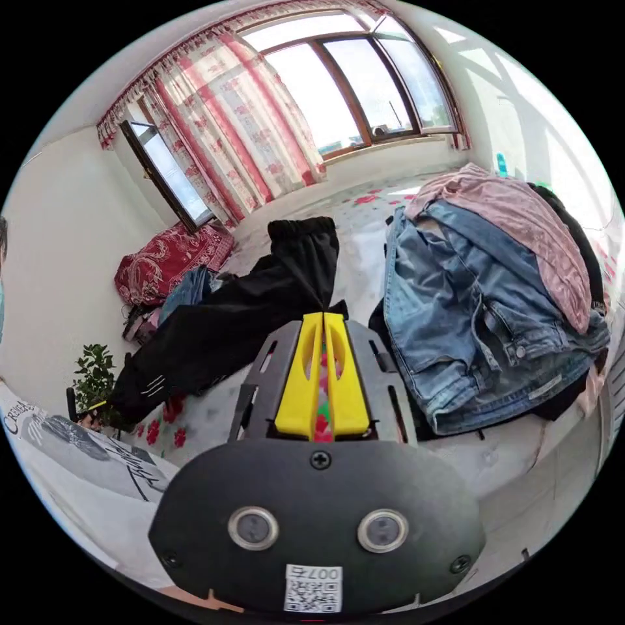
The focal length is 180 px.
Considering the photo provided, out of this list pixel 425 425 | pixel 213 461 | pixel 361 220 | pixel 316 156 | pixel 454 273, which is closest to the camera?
pixel 213 461

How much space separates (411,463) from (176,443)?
80.0 cm

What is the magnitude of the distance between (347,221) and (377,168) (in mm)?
987

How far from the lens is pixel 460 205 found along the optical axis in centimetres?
34.3

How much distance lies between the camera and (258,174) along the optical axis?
1327mm

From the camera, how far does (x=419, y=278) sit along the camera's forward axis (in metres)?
0.484

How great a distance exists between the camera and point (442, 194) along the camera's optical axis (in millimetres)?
417

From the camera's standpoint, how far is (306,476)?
1.59 inches

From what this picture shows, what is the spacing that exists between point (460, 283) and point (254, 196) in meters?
1.802

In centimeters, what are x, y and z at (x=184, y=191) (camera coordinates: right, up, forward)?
(-133.3, 131.7, 133.3)

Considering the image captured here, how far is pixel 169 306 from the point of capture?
2.409 feet

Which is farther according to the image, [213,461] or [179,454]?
[179,454]

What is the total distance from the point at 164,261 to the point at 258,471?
160.2 centimetres

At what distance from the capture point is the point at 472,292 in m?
0.305

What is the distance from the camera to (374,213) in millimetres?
1007

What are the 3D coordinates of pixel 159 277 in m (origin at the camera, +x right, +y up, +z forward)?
(-1.090, 0.298, 1.001)

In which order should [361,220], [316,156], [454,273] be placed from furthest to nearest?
[316,156]
[361,220]
[454,273]

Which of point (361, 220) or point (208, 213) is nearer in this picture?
point (361, 220)

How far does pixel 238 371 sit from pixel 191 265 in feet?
3.993

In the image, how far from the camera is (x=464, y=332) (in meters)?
0.325

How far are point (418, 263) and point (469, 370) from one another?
14.45 inches

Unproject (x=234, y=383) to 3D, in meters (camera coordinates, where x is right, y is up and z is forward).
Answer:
(-0.258, -0.210, 0.548)

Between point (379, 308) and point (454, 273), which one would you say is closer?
point (454, 273)
